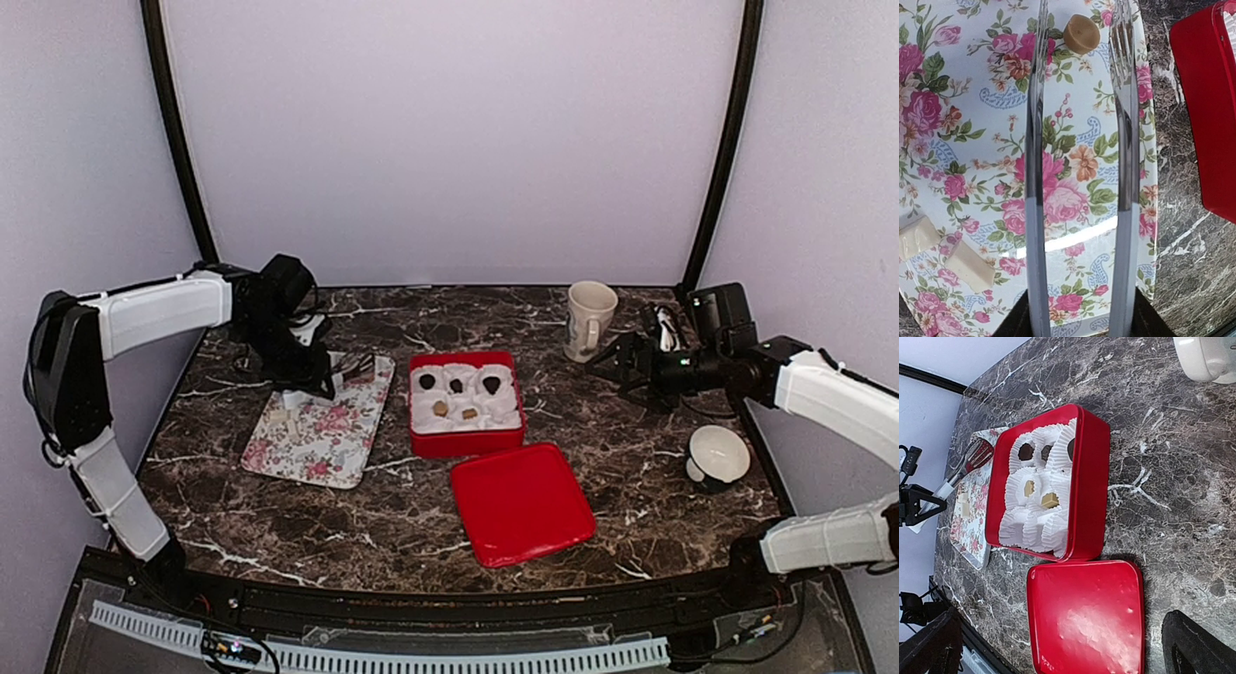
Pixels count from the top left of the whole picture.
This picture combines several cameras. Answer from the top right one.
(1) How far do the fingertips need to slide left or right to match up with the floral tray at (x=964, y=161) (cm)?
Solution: Left: 7.7 cm
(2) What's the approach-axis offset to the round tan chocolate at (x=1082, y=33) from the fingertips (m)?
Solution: 0.093 m
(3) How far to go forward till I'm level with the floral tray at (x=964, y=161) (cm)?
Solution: 7.3 cm
